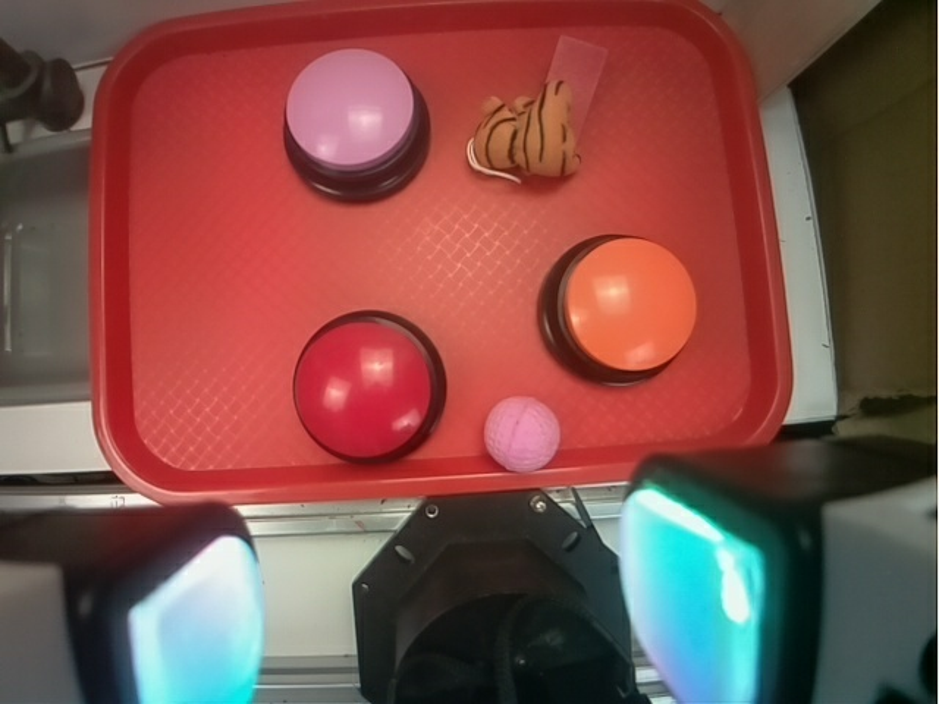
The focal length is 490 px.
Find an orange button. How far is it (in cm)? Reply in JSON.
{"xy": [627, 305], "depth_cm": 25.6}
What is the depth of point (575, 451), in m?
0.28
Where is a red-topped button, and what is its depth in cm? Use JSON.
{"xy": [364, 386], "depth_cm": 24.9}
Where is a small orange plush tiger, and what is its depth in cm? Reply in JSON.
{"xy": [527, 138], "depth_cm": 26.2}
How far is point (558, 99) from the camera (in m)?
0.26
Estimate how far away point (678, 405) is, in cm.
28.9
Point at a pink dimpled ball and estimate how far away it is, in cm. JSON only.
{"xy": [524, 433], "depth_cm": 26.2}
